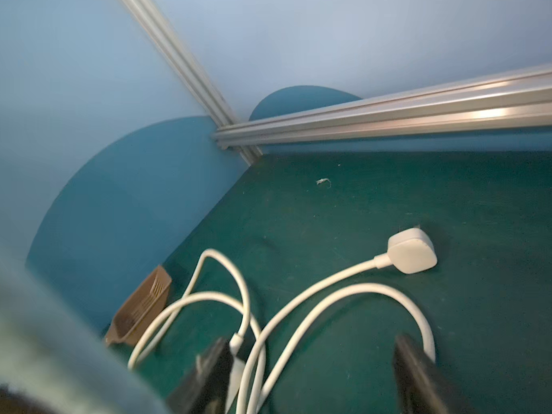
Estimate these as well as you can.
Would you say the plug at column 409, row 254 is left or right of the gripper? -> right
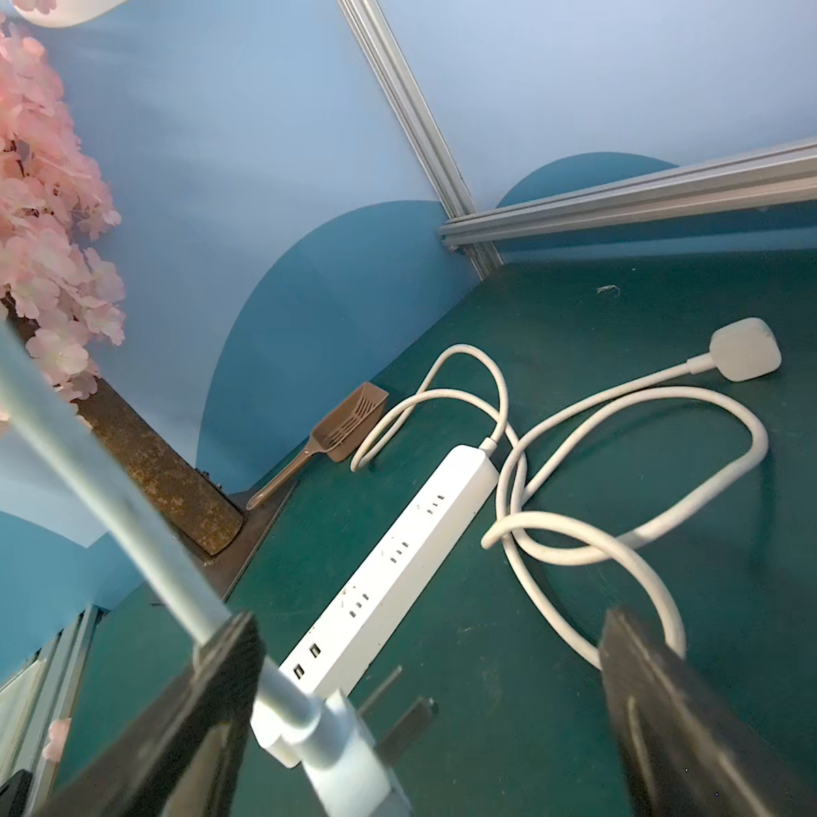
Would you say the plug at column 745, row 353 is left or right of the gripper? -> right
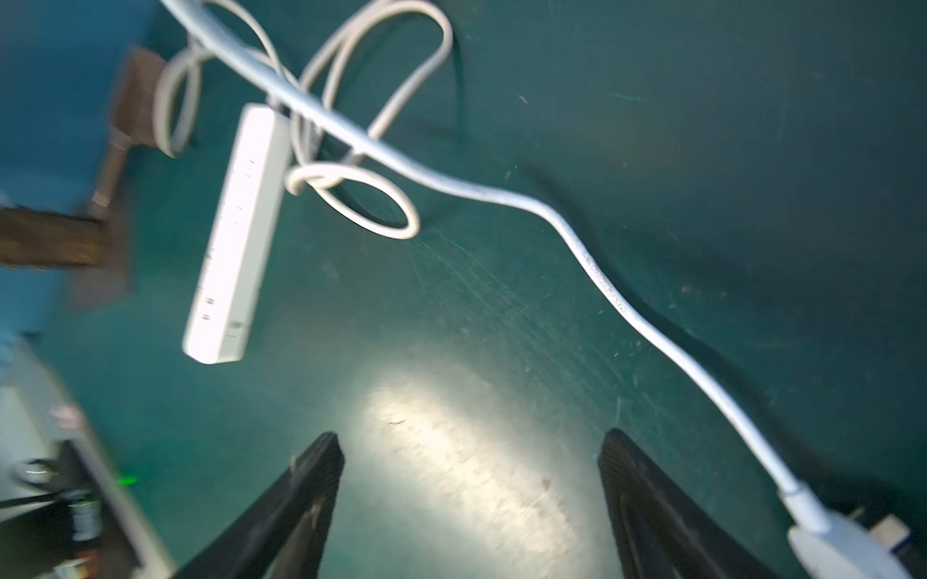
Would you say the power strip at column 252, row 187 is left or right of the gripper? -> left
